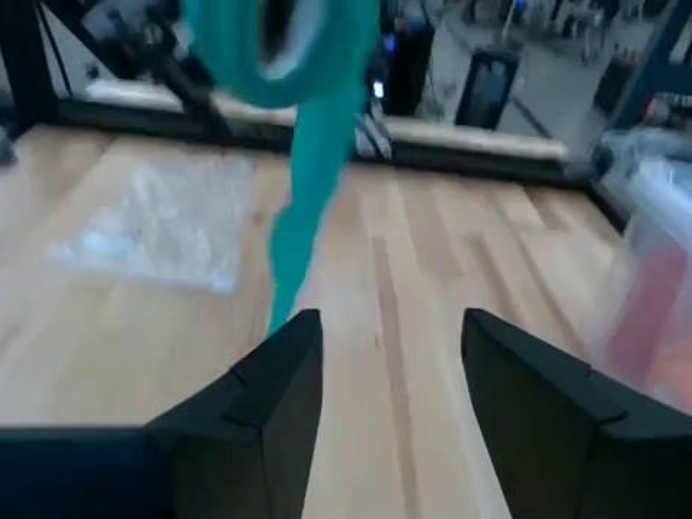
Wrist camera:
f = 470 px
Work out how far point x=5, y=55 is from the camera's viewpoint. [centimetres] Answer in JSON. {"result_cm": 52.7}
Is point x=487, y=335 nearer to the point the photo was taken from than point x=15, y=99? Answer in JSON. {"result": true}
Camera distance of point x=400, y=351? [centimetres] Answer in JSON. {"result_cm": 36.5}
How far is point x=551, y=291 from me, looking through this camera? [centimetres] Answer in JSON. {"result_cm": 45.7}
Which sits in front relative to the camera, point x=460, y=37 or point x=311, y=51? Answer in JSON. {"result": "point x=311, y=51"}
